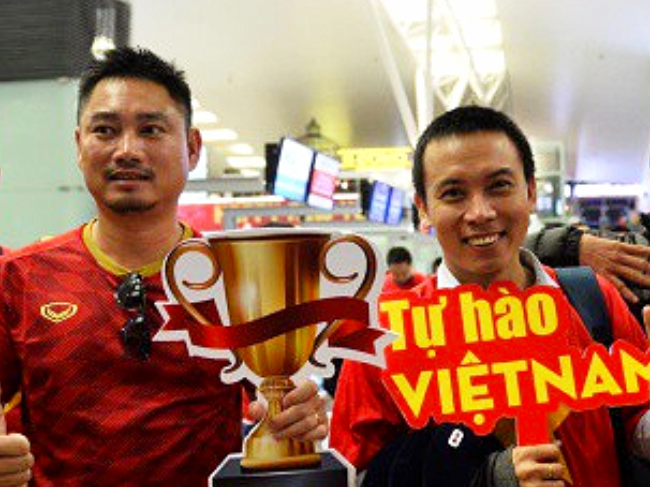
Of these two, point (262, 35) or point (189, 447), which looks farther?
point (262, 35)

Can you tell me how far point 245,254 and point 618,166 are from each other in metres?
23.1

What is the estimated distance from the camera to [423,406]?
1.01m

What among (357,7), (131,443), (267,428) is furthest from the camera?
(357,7)

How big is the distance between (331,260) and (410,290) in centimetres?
17

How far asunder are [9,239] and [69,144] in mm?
461

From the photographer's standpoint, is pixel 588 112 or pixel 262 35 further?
pixel 588 112

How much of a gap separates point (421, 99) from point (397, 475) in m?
10.5

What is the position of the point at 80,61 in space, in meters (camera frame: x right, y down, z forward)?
(-0.65, -0.49, 2.35)

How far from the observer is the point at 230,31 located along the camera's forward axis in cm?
1015

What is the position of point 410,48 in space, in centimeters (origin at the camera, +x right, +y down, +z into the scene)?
(129, -286, 1214)

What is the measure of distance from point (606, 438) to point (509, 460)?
1.14 feet

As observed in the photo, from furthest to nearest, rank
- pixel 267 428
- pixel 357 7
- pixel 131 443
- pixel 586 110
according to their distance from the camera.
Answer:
1. pixel 586 110
2. pixel 357 7
3. pixel 131 443
4. pixel 267 428

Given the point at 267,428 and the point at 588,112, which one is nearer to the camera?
the point at 267,428

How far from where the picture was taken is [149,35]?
10.4 meters

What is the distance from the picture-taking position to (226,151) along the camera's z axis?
17.1 metres

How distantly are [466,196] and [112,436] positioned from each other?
2.13 feet

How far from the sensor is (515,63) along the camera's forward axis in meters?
13.0

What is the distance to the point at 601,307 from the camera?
126 centimetres

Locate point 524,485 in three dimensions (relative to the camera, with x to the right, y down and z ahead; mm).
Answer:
(234, 286, 931)

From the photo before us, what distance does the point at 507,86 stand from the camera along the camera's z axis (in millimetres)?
14716

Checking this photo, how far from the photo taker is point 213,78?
11732mm

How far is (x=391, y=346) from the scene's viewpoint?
104cm
